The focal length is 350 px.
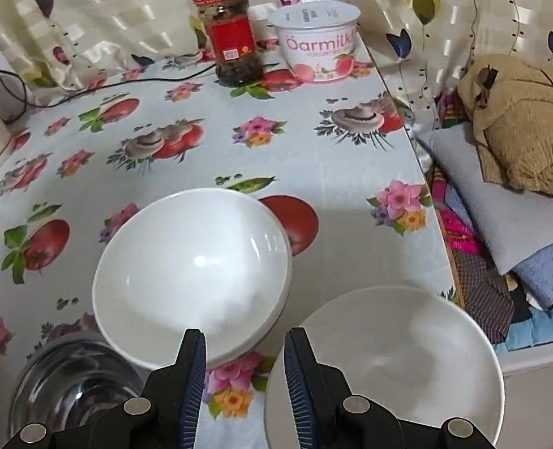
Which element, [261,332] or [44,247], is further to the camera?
[44,247]

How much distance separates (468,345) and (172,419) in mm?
137

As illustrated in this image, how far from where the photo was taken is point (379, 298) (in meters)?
0.164

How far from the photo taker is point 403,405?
161mm

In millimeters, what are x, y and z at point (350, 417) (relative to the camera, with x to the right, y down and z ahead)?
(18, 44, 70)

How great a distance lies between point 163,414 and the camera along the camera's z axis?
0.237ft

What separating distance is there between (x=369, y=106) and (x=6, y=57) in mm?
620

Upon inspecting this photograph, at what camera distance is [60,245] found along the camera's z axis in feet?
0.998

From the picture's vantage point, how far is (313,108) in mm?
377

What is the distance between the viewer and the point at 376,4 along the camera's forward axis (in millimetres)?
385

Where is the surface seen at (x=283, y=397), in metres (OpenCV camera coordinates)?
(0.004, 0.075, 0.139)

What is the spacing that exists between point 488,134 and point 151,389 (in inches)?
20.95

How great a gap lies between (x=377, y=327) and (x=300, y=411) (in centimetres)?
9.2

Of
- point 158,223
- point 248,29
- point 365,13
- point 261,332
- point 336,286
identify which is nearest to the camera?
point 261,332

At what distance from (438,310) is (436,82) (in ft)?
1.700

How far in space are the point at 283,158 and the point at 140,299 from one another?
7.62 inches

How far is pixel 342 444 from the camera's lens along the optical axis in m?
0.067

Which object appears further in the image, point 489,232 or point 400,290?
point 489,232

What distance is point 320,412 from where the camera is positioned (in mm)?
74

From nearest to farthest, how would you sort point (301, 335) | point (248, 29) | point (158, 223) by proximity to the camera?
point (301, 335)
point (158, 223)
point (248, 29)

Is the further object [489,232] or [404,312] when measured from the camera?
[489,232]

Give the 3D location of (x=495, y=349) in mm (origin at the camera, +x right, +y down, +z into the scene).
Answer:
(356, 188, 451)

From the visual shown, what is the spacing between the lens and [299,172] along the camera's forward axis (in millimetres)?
309
